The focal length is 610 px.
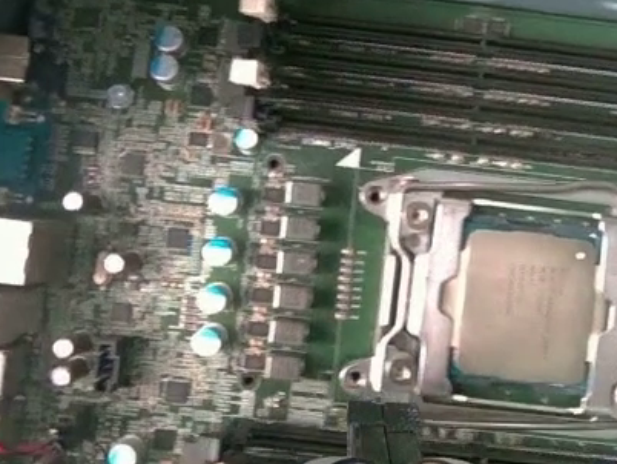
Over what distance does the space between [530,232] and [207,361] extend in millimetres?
106

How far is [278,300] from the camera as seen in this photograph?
0.603 feet

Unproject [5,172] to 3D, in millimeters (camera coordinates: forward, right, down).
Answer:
(186, -91, -18)

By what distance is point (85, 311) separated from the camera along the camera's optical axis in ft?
0.634

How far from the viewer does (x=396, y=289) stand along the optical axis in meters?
0.184

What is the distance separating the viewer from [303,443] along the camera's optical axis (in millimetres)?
185

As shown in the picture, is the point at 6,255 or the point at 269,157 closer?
the point at 6,255

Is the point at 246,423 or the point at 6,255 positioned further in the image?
the point at 246,423

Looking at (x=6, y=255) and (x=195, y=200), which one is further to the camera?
(x=195, y=200)

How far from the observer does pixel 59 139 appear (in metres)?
0.193

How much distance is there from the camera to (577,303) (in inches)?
7.01

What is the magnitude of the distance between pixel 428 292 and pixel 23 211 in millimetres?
123

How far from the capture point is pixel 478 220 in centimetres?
18.3

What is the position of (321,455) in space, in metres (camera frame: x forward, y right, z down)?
(0.184, 0.004, 0.066)

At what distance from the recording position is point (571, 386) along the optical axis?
0.595ft

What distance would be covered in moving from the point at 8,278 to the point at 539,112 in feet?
0.523

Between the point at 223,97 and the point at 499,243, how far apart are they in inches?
3.65

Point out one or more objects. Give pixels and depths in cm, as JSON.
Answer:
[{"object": "cpu", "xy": [533, 306], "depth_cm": 17.8}]
